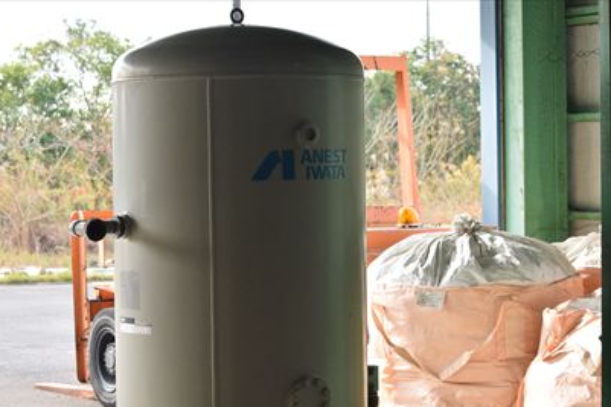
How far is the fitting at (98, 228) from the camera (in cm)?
675.0
